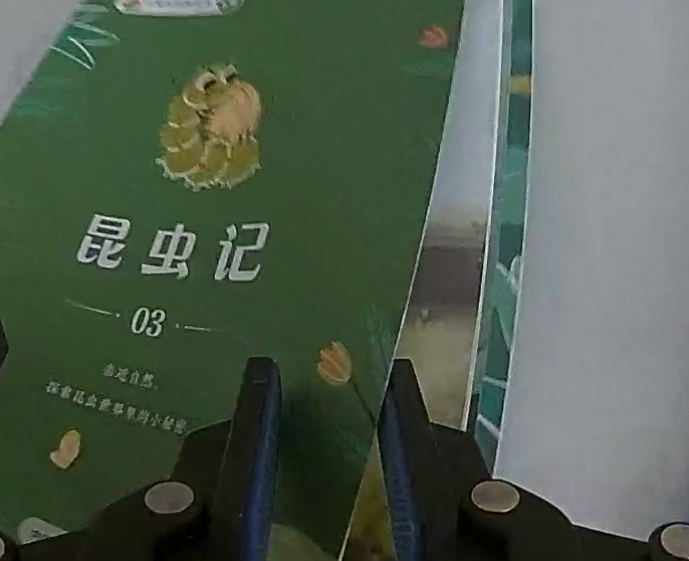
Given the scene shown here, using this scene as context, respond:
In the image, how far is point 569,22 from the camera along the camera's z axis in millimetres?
193

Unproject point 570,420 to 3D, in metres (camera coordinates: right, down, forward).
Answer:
(0.058, 0.037, 0.149)

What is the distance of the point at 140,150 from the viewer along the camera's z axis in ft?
0.585

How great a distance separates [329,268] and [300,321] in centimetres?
1.4

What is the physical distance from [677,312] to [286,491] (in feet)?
0.358

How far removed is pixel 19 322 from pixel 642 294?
175 millimetres

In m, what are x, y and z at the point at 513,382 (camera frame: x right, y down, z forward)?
(0.045, 0.027, 0.158)

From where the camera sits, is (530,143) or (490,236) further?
(530,143)

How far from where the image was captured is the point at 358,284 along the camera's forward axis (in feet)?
0.444

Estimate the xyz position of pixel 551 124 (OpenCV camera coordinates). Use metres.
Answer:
(0.065, -0.048, 0.182)

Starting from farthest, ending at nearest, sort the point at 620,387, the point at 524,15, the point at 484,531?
the point at 524,15
the point at 620,387
the point at 484,531

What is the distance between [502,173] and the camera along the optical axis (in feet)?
0.528

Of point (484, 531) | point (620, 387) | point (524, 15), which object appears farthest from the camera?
point (524, 15)

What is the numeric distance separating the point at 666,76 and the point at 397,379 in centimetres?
14.0

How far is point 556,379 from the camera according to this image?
0.507 feet

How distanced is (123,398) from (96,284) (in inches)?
1.40

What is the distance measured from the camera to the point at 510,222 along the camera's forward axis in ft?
0.519

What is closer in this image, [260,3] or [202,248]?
[202,248]

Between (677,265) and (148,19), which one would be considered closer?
(677,265)

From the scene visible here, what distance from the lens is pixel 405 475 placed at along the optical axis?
88mm

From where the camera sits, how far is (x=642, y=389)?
0.478 ft

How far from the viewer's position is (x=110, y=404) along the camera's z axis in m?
0.147

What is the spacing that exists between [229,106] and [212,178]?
2.5cm
